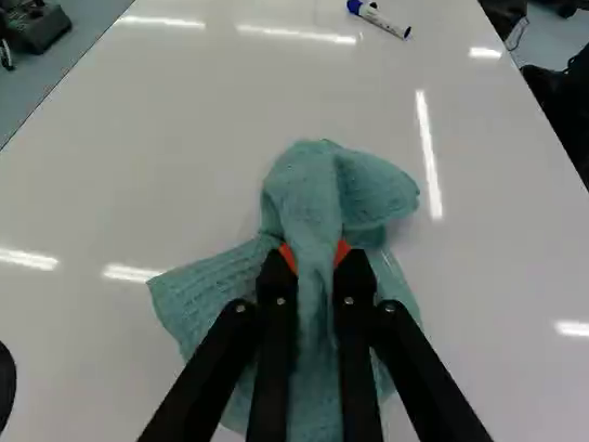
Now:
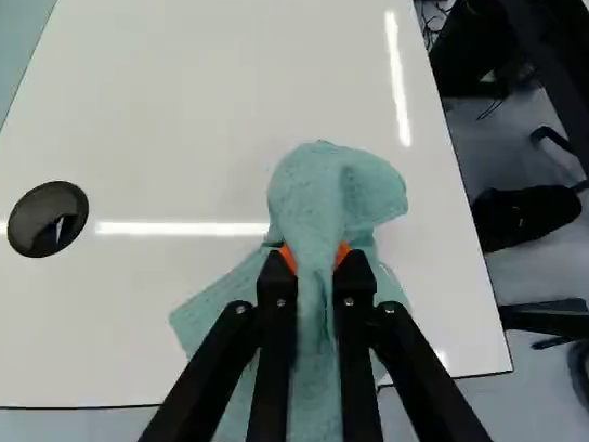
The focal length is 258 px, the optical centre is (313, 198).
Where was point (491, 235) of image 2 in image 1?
hidden
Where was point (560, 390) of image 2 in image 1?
out of view
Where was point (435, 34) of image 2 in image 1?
hidden
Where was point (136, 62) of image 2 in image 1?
[160, 144]
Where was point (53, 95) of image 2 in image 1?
[31, 182]
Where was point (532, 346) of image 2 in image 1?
out of view
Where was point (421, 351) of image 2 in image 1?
on the gripper
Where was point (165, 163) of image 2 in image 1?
[162, 325]
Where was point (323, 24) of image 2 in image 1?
[417, 111]
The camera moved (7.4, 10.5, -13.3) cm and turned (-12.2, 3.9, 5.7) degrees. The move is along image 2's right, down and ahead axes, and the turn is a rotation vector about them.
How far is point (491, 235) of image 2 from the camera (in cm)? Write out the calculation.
Match in image 1: hidden, so can't triangulate
Estimated depth ≈ 101.3 cm
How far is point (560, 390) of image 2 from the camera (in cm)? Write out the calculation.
Match in image 1: out of view, so can't triangulate
Estimated depth ≈ 94.0 cm
